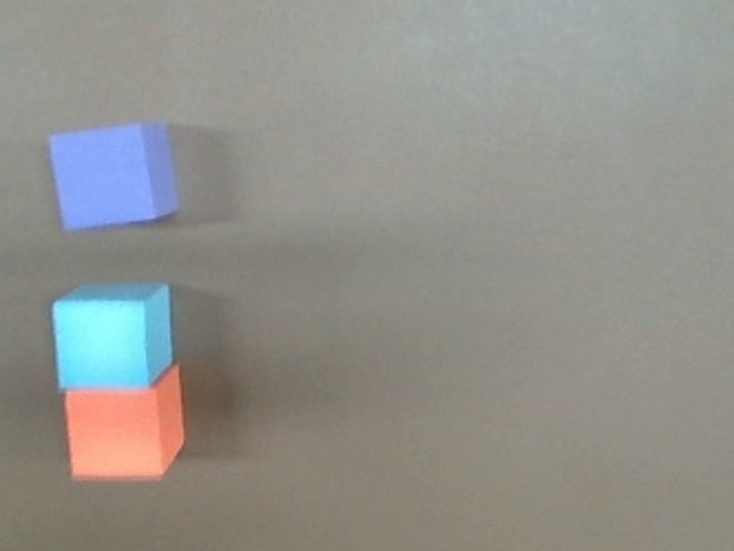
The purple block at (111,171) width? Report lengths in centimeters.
7.6 cm or so.
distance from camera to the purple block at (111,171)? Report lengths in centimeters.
Around 53.3 cm.
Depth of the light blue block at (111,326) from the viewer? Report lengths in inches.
Around 21.8 in.
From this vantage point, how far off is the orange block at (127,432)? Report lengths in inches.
Estimated at 22.3 in.
